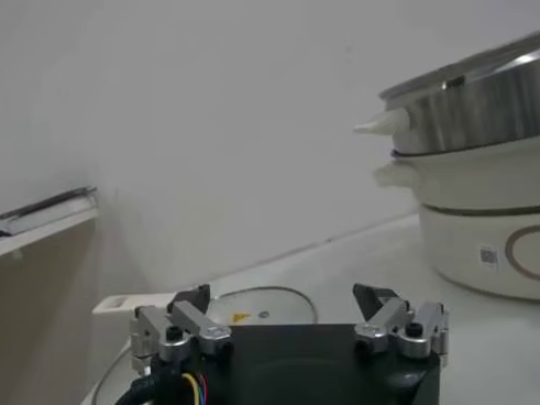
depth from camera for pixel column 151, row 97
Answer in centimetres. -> It's 67.4 cm away.
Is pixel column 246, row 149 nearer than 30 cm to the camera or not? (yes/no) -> No.
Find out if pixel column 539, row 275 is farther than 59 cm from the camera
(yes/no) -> No.
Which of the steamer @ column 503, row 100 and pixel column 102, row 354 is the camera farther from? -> The more distant is pixel column 102, row 354.
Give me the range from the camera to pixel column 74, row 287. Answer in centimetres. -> Roughly 75.4 cm.
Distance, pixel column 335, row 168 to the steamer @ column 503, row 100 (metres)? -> Somewhere around 0.404 m.
